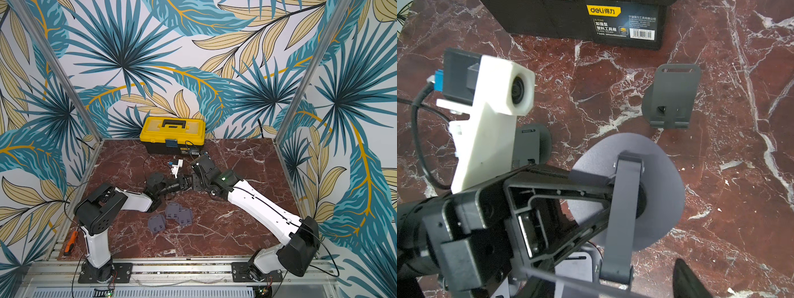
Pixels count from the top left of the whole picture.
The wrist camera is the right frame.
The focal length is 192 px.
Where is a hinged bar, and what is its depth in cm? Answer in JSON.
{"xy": [622, 216], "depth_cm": 11.4}
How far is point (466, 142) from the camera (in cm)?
12.2
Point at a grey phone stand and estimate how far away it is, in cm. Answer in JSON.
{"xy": [663, 182], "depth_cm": 13.7}
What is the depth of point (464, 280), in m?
0.102
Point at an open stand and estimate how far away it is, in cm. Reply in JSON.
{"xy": [671, 97], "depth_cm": 27.0}
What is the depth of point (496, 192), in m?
0.114
